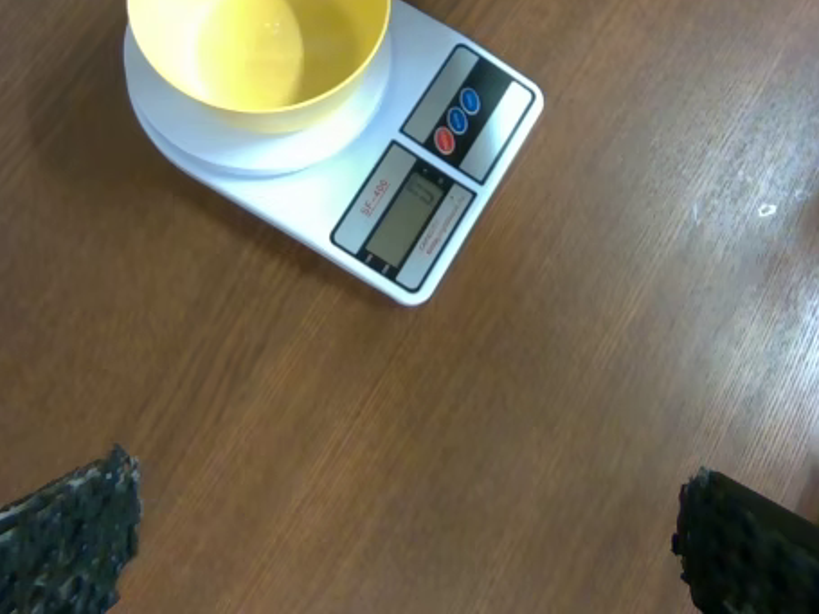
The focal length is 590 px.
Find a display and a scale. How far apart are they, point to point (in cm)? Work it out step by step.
Display: pixel (420, 197), depth ≈ 32.2 cm
Scale: pixel (375, 182), depth ≈ 31.9 cm
Difference in the image plane ≈ 2.6 cm
Depth difference = 32.2 − 31.9 = 0.3 cm
Total distance = √(difference in the image plane² + depth difference²) = √(2.6² + 0.3²) = 2.6 cm
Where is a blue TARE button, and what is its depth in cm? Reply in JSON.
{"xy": [472, 101], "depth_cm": 33.5}
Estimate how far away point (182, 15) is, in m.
0.296
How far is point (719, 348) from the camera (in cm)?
33.6
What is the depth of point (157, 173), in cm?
33.5
